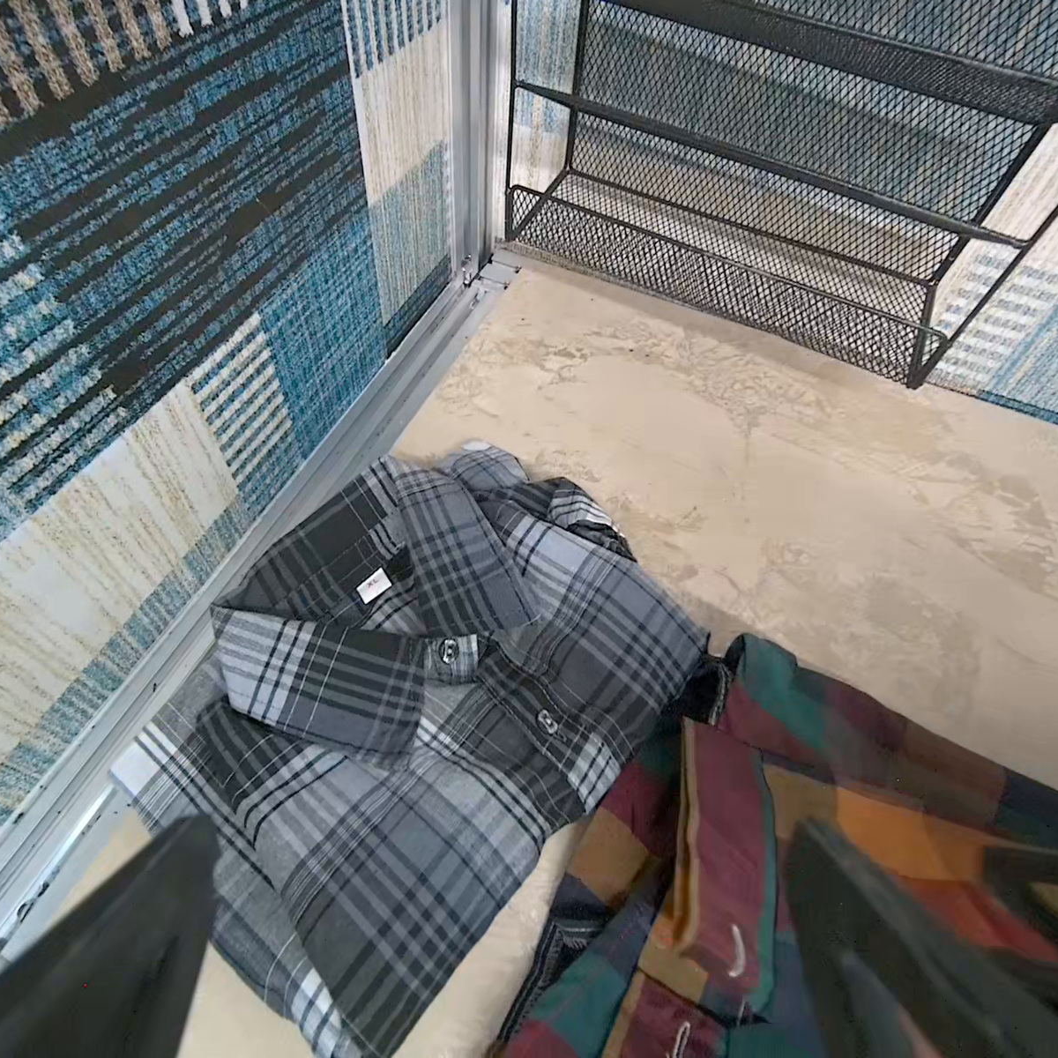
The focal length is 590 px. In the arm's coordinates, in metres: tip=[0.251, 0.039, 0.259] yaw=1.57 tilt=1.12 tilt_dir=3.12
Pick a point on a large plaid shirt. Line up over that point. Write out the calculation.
Large plaid shirt: pixel (399, 725)
Spot straight below the gripper: (468, 945)
Gap right in the image ≈ -0.039 m
Gap up in the image ≈ 0.092 m
Image right, in the arm's axes = (cos(yaw), sin(yaw)) = (cos(1.57), sin(1.57)) = (0.001, 1.000)
Image up, in the arm's axes = (-sin(yaw), cos(yaw)) = (-1.000, 0.001)
Move = gap right × image right + gap up × image up = -0.039 × (0.001, 1.000) + 0.092 × (-1.000, 0.001) = (-0.092, -0.039) m
Target = tip + move = (0.251, 0.039) + (-0.092, -0.039) = (0.159, 0.000) m
Distance to move = √((-0.092)² + (-0.039)²) = 0.100 m
Lined up already (within 0.02 m)? 0.100 ≥ 0.02, so no
